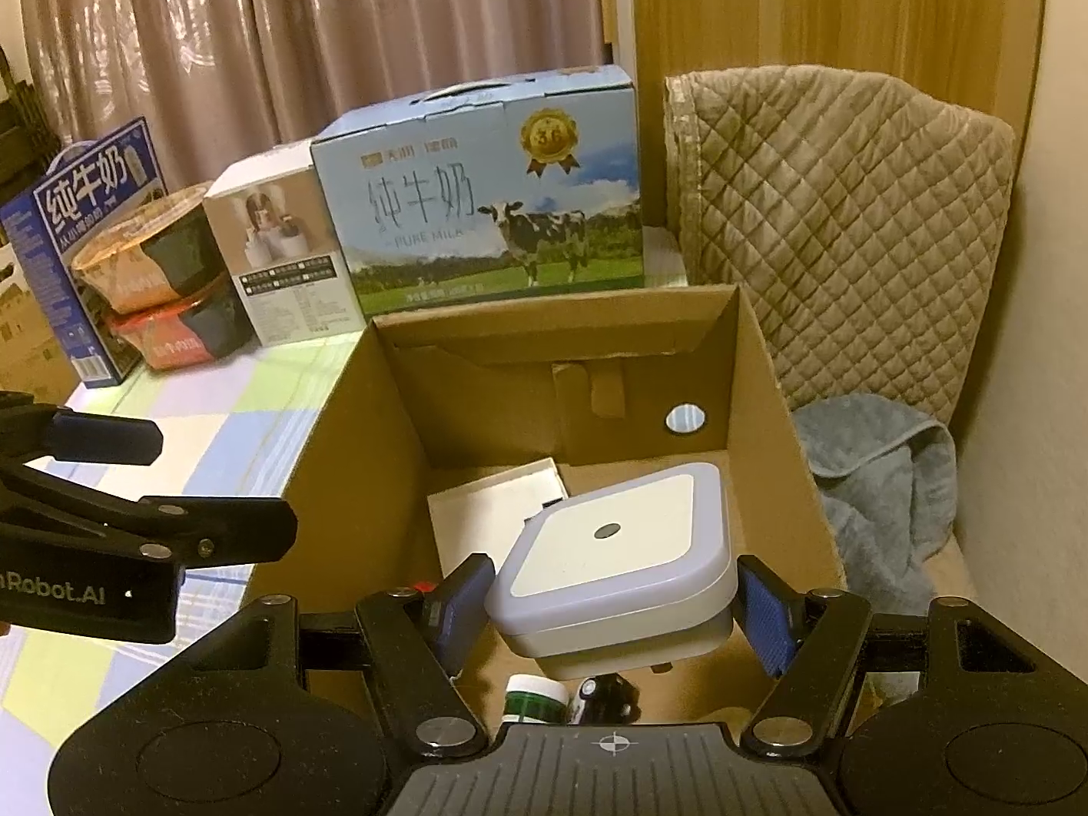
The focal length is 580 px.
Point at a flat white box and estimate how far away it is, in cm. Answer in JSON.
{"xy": [492, 502], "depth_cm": 36.5}
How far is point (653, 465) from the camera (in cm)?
38.1
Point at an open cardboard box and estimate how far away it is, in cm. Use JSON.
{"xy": [555, 311], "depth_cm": 30.2}
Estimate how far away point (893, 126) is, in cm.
49.5
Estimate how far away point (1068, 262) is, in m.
0.506
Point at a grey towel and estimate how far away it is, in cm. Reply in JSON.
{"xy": [882, 479], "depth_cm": 62.7}
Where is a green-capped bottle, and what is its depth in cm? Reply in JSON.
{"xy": [535, 696], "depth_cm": 25.3}
